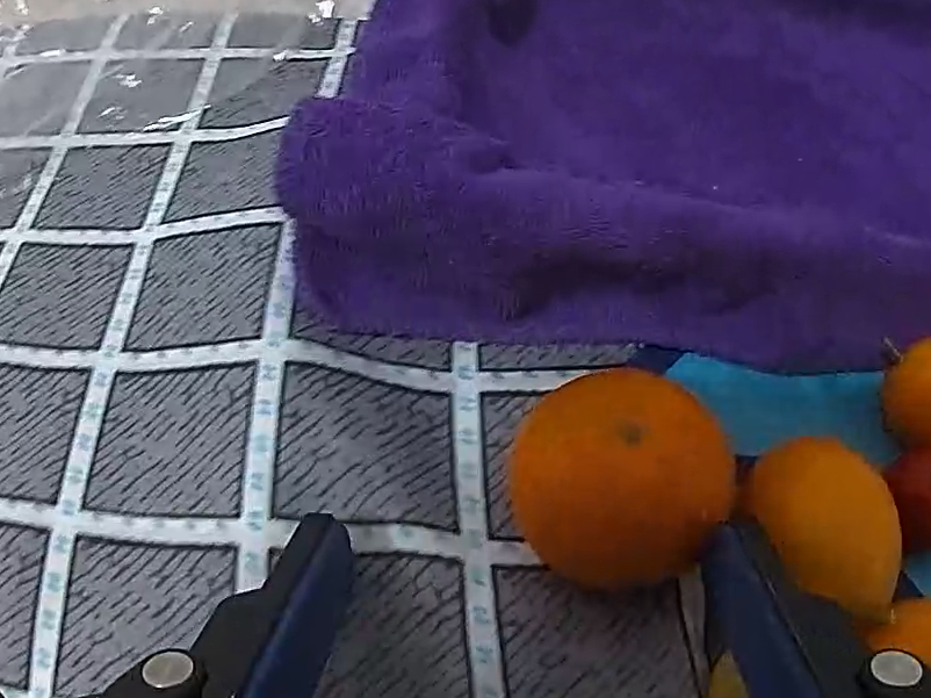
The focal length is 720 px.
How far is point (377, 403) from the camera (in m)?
0.144
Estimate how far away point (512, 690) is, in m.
0.113
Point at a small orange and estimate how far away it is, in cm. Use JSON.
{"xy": [622, 469], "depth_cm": 11.5}
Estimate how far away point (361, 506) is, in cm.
12.9
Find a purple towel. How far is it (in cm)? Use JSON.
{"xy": [603, 117], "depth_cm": 20.9}
